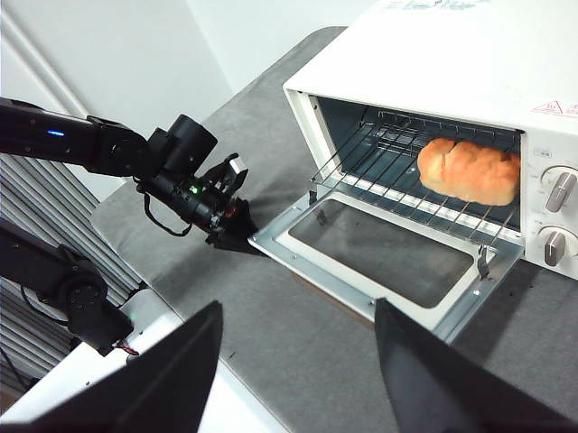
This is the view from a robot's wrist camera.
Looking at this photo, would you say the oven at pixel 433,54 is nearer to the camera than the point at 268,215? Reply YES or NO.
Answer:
YES
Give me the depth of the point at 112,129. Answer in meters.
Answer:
0.466 m
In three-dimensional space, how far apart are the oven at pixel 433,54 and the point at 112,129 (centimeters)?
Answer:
36.4 cm
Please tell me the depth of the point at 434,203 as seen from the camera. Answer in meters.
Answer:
0.490 m
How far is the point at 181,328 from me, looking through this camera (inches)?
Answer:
4.0 in
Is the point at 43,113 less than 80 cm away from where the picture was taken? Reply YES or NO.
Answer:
YES
